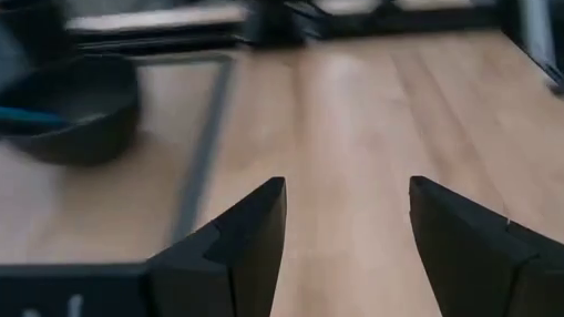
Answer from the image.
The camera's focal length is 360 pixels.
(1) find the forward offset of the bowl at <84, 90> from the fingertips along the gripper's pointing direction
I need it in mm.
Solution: 324
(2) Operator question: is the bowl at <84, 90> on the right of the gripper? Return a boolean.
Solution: False
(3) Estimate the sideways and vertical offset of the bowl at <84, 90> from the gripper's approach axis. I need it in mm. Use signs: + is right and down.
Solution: (-293, 43)
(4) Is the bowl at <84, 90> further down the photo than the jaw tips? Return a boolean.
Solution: False
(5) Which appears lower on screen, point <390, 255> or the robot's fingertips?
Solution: Point <390, 255>
